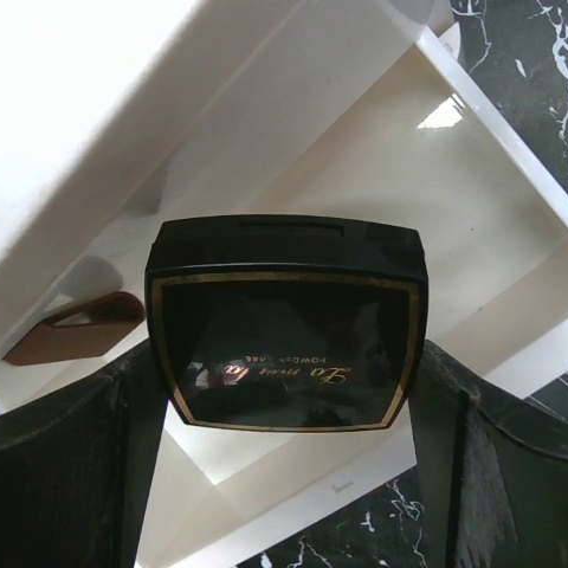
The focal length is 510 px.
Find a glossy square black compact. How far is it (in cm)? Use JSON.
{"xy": [285, 295], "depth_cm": 11.6}
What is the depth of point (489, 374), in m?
0.163
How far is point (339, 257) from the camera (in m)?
0.116
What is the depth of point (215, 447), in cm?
29.9
